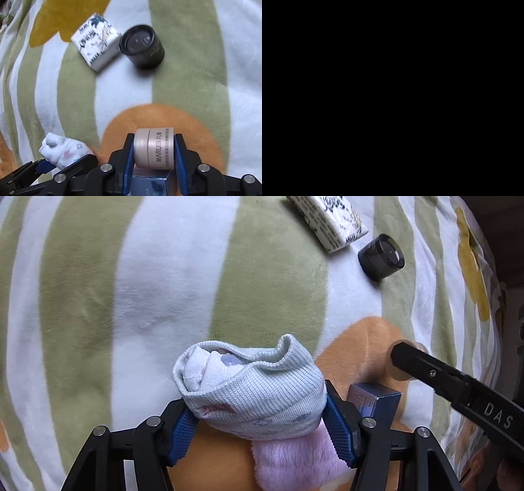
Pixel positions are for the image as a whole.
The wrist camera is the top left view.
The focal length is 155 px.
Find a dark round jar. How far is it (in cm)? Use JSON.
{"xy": [143, 47], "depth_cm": 16.3}
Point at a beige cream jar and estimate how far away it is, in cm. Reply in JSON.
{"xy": [154, 148], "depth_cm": 10.5}
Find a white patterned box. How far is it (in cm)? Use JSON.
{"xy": [95, 42], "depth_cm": 18.9}
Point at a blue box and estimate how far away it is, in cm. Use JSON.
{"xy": [153, 189], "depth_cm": 11.2}
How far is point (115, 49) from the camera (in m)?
0.193
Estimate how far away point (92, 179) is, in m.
0.064
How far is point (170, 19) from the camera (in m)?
0.173
